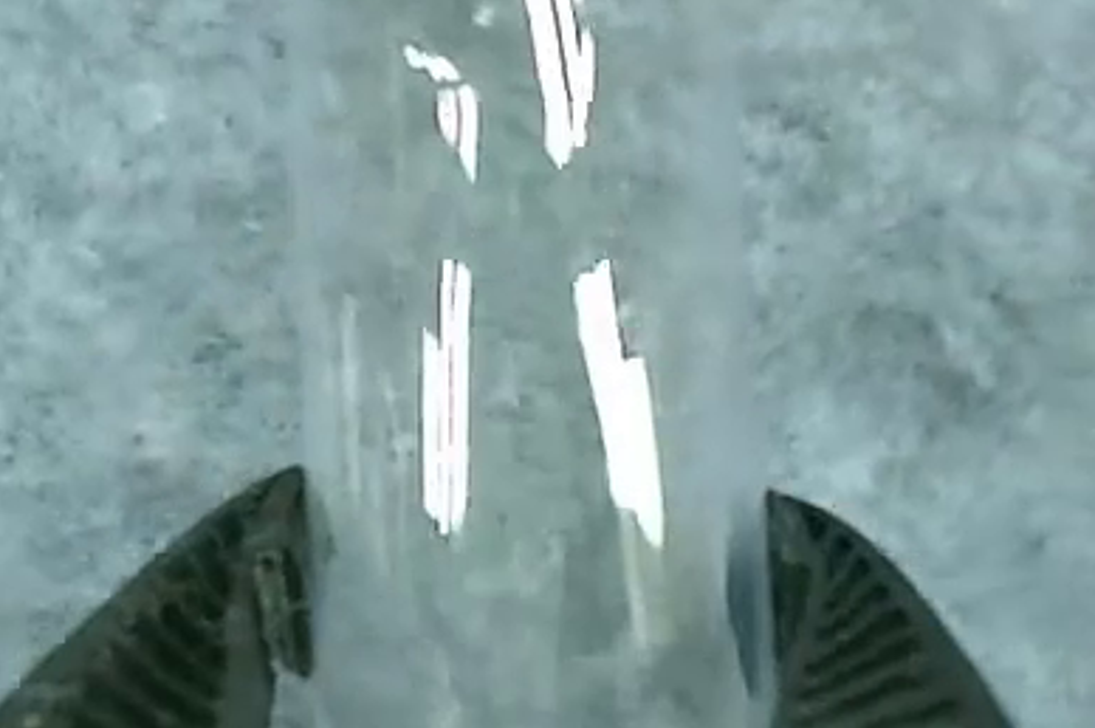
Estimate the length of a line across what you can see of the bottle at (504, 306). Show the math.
Actual span ≈ 4.9 cm
Edges: (296, 315), (747, 296)
Span in pixels = √((747 − 296)² + (315 − 296)²) = 451 px
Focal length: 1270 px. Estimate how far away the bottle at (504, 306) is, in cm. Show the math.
Distance from the camera = focal length × actual span ÷ span in pixels = 1270 × 4.9 ÷ 451 = 13.8 cm
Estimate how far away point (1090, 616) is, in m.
0.13
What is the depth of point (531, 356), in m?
0.13
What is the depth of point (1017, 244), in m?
0.13
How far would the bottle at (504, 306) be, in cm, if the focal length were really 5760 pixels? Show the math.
Distance from the camera = focal length × actual span ÷ span in pixels = 5760 × 4.9 ÷ 451 = 62.6 cm
